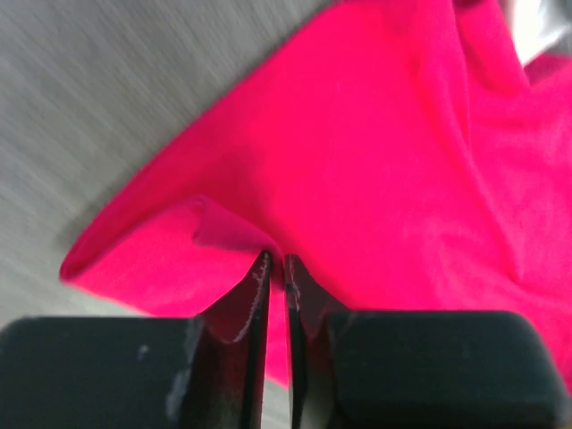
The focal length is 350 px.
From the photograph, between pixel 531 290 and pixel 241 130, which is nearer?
pixel 241 130

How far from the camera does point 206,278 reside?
190mm

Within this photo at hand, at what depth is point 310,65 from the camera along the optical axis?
16.6 centimetres

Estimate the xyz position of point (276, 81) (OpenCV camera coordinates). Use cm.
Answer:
(-0.5, -6.3, 16.4)

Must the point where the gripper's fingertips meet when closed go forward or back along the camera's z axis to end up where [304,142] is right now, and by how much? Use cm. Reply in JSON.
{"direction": "forward", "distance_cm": 3.4}

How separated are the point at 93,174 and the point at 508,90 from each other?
0.229m

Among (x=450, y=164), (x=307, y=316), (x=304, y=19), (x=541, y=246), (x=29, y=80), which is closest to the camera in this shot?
(x=307, y=316)

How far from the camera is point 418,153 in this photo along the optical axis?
8.44 inches

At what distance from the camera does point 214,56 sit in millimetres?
150

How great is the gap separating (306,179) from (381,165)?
0.160 feet

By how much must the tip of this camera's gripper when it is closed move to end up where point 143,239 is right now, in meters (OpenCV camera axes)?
(-0.066, -0.007, 0.019)

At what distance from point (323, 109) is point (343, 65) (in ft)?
0.075

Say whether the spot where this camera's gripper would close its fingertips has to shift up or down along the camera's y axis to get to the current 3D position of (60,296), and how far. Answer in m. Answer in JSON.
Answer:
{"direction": "down", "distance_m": 0.021}

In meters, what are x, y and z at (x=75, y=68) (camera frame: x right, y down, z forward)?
(-0.081, -0.057, 0.133)

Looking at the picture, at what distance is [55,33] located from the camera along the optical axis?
0.126 meters

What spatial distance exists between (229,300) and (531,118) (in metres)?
0.235

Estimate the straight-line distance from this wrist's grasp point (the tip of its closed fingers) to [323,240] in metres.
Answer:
0.073

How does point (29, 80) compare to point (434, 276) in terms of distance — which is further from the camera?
point (434, 276)

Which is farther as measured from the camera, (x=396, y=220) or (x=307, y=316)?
(x=396, y=220)

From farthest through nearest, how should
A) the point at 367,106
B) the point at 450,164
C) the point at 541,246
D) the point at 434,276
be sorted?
the point at 541,246 → the point at 434,276 → the point at 450,164 → the point at 367,106

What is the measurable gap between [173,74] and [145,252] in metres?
0.084

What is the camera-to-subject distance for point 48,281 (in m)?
0.165

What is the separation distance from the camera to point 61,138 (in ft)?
0.464

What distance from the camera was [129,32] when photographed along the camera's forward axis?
134mm

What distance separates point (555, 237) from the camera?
1.056 ft

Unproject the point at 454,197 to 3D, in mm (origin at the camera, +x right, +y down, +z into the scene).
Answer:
(117, -14, 244)

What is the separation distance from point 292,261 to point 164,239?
0.075 meters
